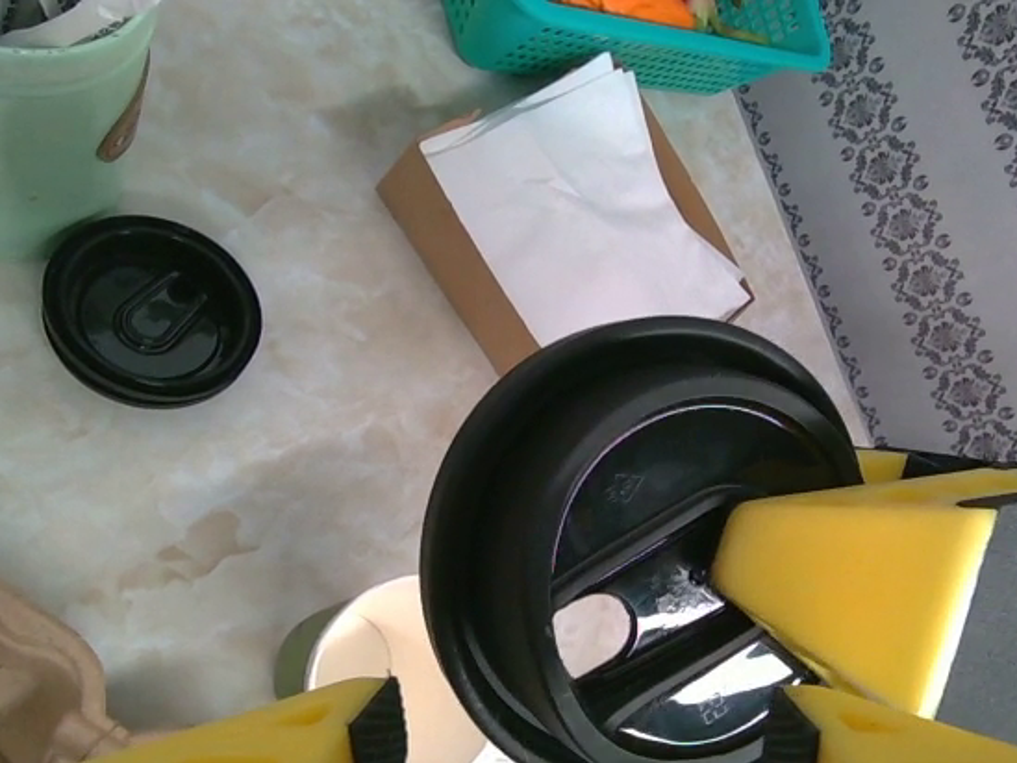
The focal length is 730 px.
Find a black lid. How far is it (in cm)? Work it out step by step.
Location: (150, 310)
Opposite edges: (152, 219), (152, 406)
Span in pixels = 406 − 219 = 187 px
Actual span ≈ 9.1 cm
Depth = focal length × actual span / span in pixels = 730 × 9.1 / 187 = 35.5 cm
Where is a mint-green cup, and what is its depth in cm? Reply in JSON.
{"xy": [67, 100], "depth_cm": 24.5}
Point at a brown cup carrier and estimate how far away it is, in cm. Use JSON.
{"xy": [56, 723], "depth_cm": 28.8}
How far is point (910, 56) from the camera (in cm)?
66.6
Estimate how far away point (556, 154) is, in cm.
48.8
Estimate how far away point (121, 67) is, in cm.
25.1
